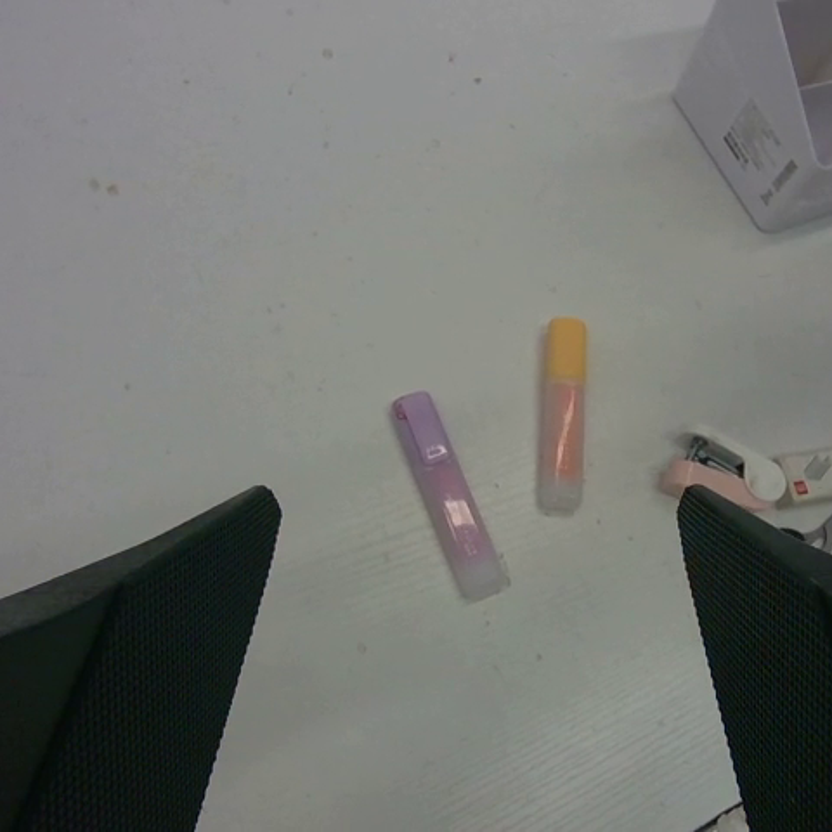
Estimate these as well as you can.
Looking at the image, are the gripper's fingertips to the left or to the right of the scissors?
left

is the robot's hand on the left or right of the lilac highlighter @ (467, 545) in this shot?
right

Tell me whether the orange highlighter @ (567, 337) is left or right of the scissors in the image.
left

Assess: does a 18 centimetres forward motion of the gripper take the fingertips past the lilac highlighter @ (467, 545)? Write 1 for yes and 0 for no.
1

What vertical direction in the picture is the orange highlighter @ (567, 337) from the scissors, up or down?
up

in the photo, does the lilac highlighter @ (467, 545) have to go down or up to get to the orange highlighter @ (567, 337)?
up

